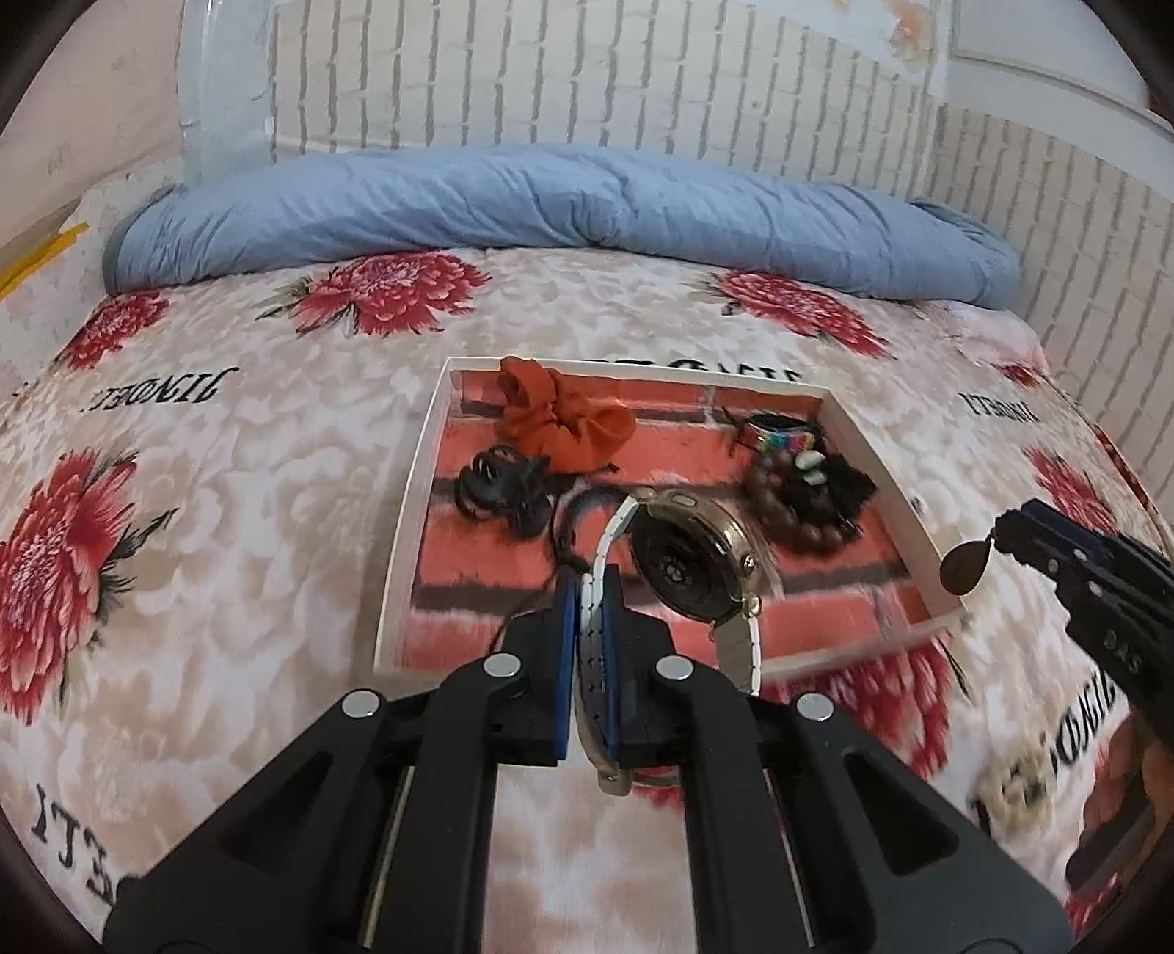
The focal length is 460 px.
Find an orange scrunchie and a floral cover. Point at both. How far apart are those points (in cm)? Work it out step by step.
Orange scrunchie: at (548, 419), depth ≈ 28.1 cm
Floral cover: at (205, 465), depth ≈ 25.6 cm
Difference across the image ≈ 26.9 cm
Depth difference = 28.1 − 25.6 = 2.5 cm
Straight-line distance = √(difference across the image² + depth difference²) = √(26.9² + 2.5²) = 27.0 cm
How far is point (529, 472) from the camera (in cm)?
24.0
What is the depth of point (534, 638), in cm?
8.6
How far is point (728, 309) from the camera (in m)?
0.543
